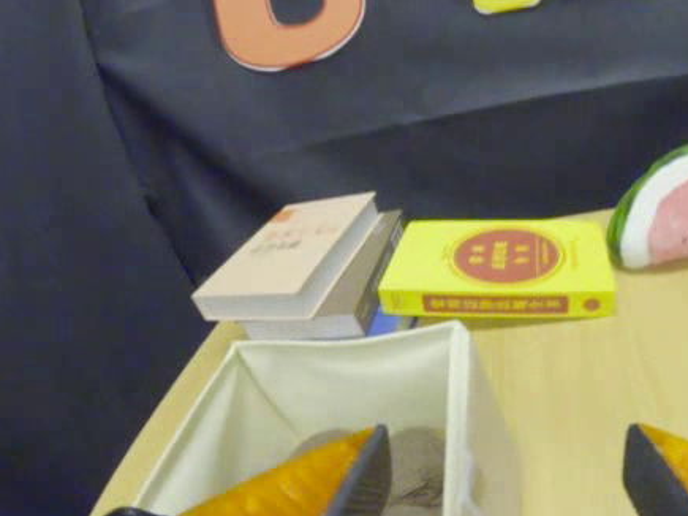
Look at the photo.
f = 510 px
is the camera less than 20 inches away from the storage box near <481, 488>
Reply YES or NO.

YES

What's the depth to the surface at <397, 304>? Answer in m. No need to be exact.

about 0.58 metres

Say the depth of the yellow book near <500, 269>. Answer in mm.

about 560 millimetres

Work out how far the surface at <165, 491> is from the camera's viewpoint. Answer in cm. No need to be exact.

about 27 centimetres

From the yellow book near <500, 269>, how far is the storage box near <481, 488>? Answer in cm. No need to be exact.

about 36 centimetres

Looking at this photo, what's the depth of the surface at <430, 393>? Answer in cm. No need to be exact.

about 35 centimetres

